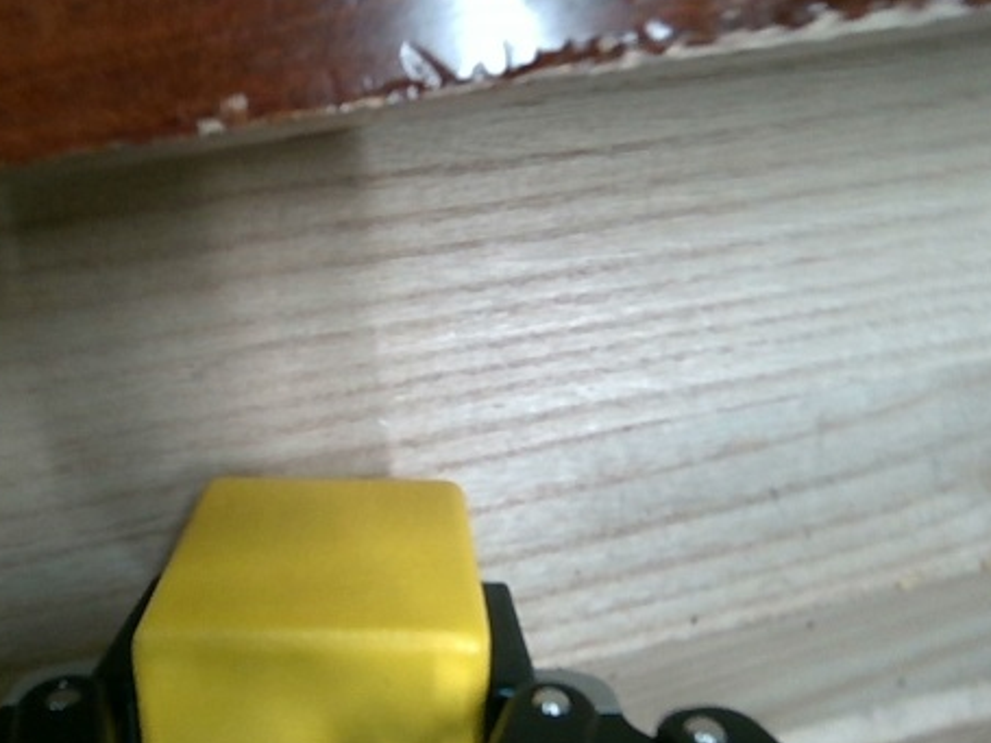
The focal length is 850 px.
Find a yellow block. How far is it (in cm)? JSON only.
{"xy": [310, 643], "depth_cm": 11.7}
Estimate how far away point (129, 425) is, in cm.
17.6
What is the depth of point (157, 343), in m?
0.175
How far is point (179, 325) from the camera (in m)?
0.175
